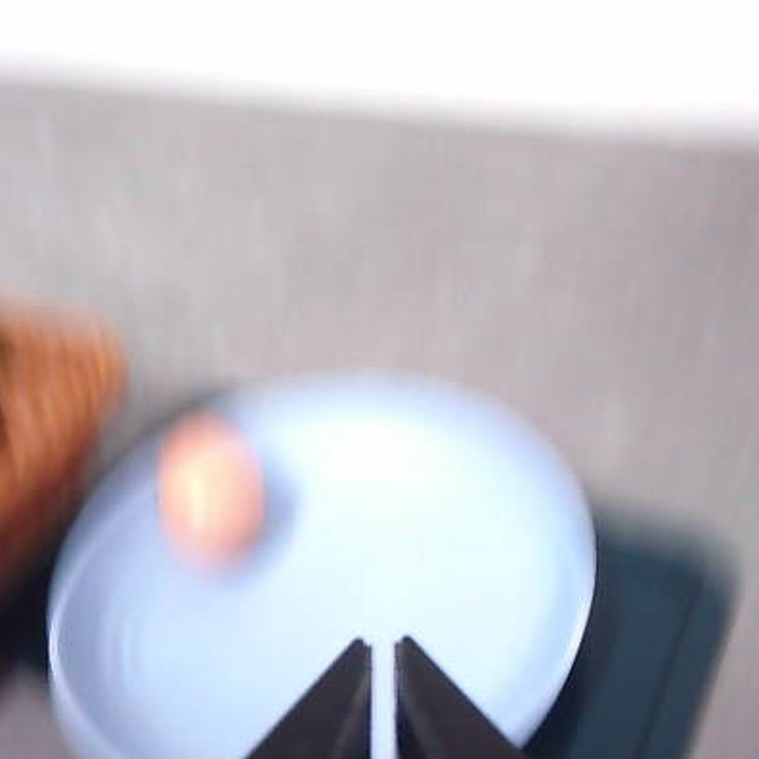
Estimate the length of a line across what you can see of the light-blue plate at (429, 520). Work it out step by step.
Physical span ≈ 19.7 cm
Edges: (53, 589), (585, 616)
Apparent span = √((585 - 53)² + (616 - 589)²) = 533 px
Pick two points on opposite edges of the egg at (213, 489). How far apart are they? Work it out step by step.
Physical span ≈ 4.3 cm
Edges: (159, 489), (262, 489)
Apparent span = 262 - 159 = 103 px
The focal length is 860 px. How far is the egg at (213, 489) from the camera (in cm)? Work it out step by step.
Distance from the camera = focal length · physical span / apparent span = 860 · 4.3 / 103 = 35.9 cm
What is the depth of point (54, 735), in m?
0.32
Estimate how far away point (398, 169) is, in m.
0.64
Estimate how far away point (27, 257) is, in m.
0.59
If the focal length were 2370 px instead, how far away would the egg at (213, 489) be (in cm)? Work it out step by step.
Distance from the camera = focal length · physical span / apparent span = 2370 · 4.3 / 103 = 98.9 cm
